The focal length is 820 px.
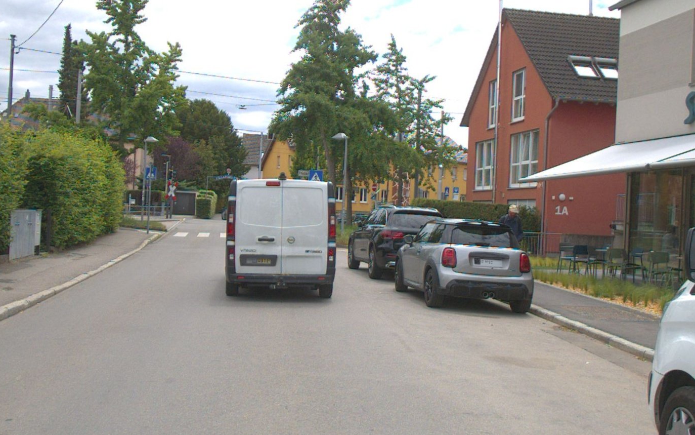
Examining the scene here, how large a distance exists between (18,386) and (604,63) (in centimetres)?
3099

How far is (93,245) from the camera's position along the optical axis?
25801 millimetres

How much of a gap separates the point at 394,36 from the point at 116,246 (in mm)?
31315

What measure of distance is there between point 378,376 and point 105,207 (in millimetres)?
23204

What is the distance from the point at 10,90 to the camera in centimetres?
3855

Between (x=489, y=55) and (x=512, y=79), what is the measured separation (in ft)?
9.26

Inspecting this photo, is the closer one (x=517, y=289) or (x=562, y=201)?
(x=517, y=289)

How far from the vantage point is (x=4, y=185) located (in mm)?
16521

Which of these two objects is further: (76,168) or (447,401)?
(76,168)

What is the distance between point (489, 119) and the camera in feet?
127

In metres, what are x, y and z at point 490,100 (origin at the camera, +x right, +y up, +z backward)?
(6.69, 5.25, -38.71)

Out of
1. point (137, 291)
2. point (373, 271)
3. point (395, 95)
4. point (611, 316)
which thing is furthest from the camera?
point (395, 95)

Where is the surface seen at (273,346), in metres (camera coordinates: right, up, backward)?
(-0.82, -1.35, -8.98)

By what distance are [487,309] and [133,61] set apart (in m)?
31.3

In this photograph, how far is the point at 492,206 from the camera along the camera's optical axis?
32424mm

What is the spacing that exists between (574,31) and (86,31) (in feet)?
83.3

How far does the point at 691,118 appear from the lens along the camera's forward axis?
19.4m

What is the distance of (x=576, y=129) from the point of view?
106ft

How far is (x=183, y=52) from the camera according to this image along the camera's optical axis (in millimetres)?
45002

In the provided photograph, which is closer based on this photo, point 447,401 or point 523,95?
point 447,401

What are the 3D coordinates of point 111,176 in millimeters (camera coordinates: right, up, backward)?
(-8611, 1406, -29387)

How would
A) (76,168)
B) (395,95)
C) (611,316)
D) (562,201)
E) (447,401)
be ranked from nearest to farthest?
1. (447,401)
2. (611,316)
3. (76,168)
4. (562,201)
5. (395,95)

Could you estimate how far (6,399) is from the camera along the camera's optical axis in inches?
251
